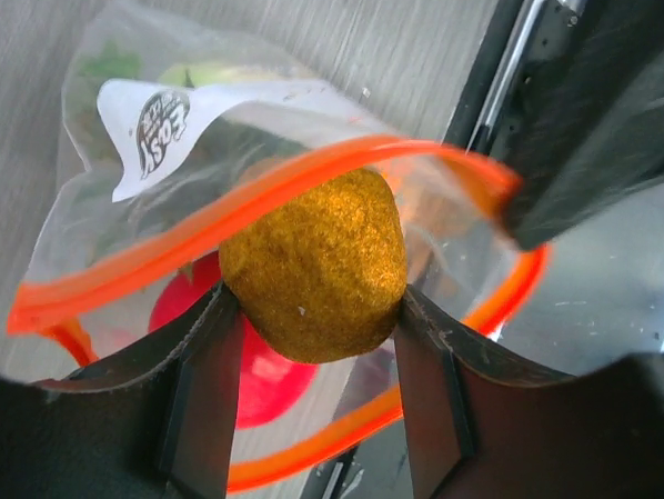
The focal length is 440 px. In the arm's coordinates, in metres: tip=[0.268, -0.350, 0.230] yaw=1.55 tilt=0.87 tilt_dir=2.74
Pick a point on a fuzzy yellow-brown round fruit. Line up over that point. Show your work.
Fuzzy yellow-brown round fruit: pixel (315, 260)
Spot straight below the gripper: (318, 288)
Gap right in the picture ≈ -0.013 m
Gap up in the picture ≈ 0.015 m
Picture right, in the arm's axes = (cos(yaw), sin(yaw)) = (cos(1.55), sin(1.55)) = (0.021, 1.000)
Picture up, in the arm's axes = (-sin(yaw), cos(yaw)) = (-1.000, 0.021)
Move = gap right * picture right + gap up * picture up = -0.013 * (0.021, 1.000) + 0.015 * (-1.000, 0.021) = (-0.015, -0.013) m
New position = tip + move = (0.268, -0.350) + (-0.015, -0.013) = (0.253, -0.363) m
Distance to move = sqrt((-0.015)^2 + (-0.013)^2) = 0.01985 m
Lined up before moving (within 0.02 m)? 0.01985 < 0.02, so yes
